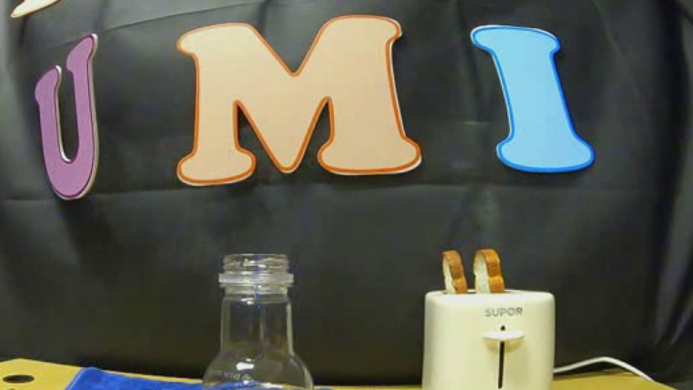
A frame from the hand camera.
**Depth of the spot at (38, 131) from the viewer?**
61.1cm

**How much distance separates the camera from the spot at (540, 338)?**
36.9cm

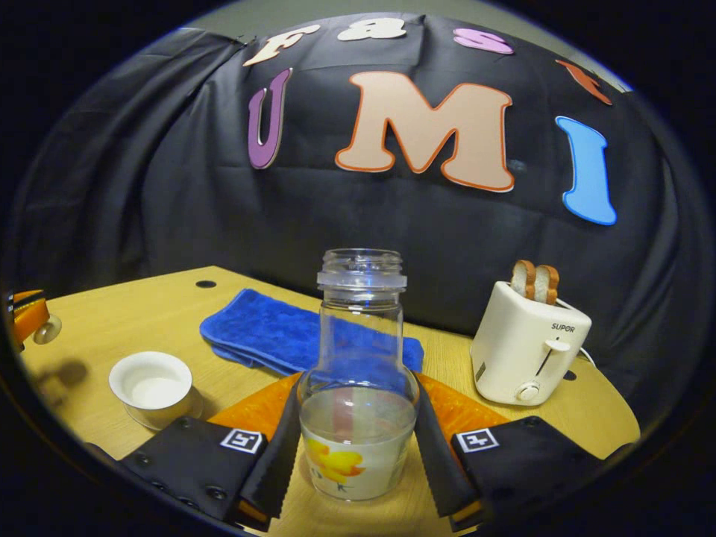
**Depth of the spot at (418, 410) from the viewer?**
9.4cm

**How much distance separates the camera from the spot at (485, 265)?**
40.4cm

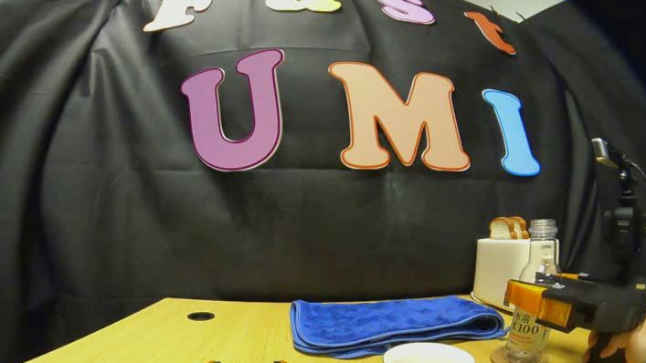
**Depth of the spot at (147, 260) from the viewer?**
59.7cm

**How much distance separates the camera from the spot at (431, 248)?**
68.2cm

